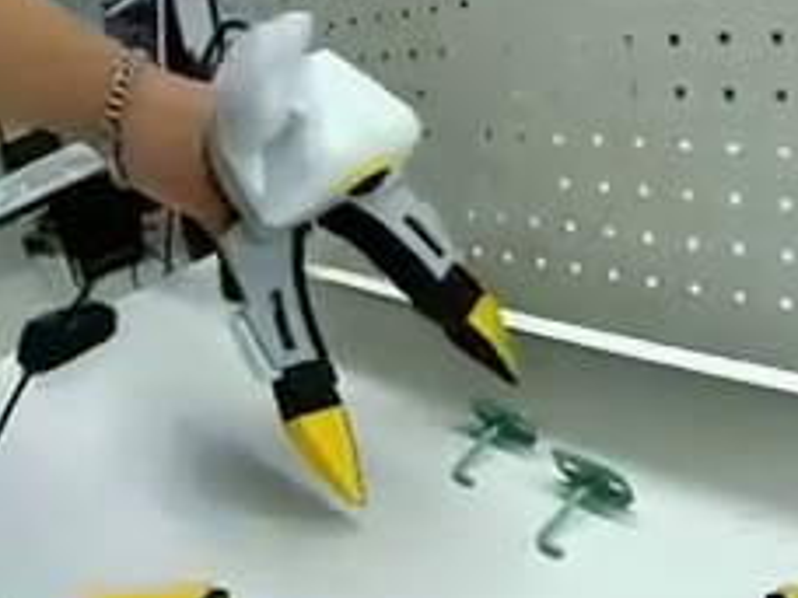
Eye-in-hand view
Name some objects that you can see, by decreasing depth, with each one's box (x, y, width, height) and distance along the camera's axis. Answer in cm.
1. green plastic hook: [452, 399, 87, 87], 37.1 cm
2. green plastic hook: [536, 448, 98, 112], 31.1 cm

